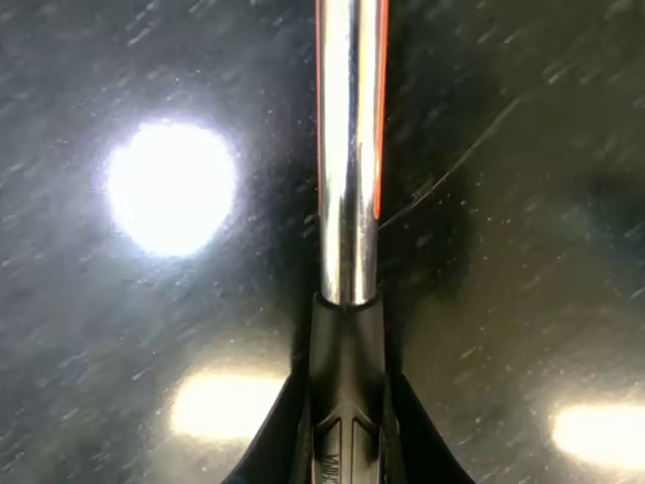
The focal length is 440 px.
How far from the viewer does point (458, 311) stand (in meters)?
0.090

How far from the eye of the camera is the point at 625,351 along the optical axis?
92 mm

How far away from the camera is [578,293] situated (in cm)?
8.7

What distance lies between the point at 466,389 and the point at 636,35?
7.5cm

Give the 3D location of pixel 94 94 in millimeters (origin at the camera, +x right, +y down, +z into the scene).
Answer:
(-39, -25, 77)

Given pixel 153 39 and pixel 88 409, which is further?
pixel 88 409

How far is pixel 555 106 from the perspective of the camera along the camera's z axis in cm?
7.4

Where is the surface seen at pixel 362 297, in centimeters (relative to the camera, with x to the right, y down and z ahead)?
(0.7, 1.0, 7.8)

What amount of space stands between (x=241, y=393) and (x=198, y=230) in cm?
4.0

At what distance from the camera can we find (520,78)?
7.3cm

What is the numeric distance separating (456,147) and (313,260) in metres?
0.034

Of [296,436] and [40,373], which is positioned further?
[40,373]

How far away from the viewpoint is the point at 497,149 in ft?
0.253

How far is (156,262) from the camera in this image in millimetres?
89

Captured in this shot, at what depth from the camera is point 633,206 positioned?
3.15 inches

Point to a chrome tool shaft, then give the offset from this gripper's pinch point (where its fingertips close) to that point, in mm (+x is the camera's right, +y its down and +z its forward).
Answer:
(350, 148), offset (-1, -46, -30)

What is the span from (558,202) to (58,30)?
0.301 ft
